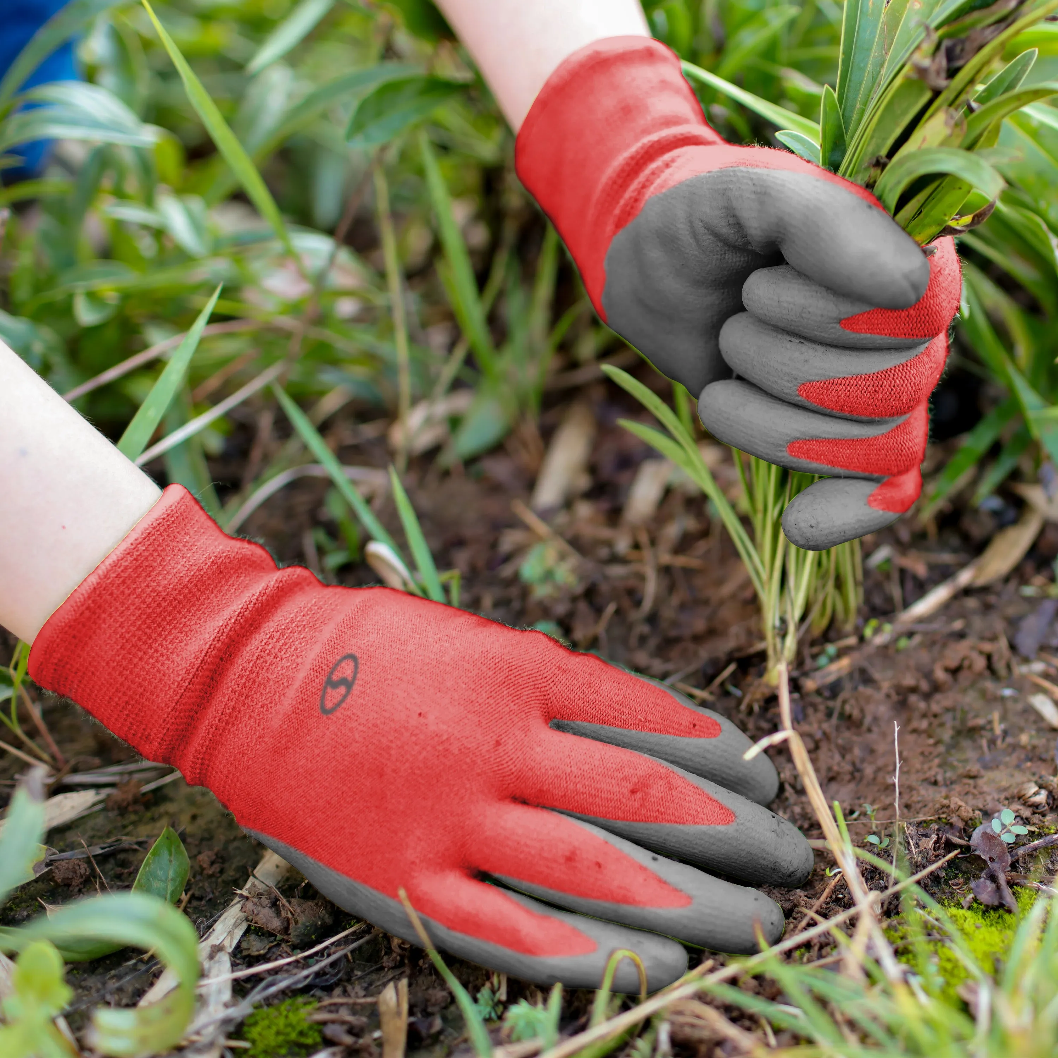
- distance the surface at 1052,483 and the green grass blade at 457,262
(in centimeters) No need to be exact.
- It comes to 24 centimeters.
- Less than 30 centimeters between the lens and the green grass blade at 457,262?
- No
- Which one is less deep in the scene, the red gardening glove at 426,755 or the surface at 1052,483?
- Closer: the red gardening glove at 426,755
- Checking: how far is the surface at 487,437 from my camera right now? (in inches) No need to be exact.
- The depth is 20 inches.
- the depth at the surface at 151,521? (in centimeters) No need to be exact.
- Around 32 centimeters.
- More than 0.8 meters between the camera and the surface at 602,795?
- No
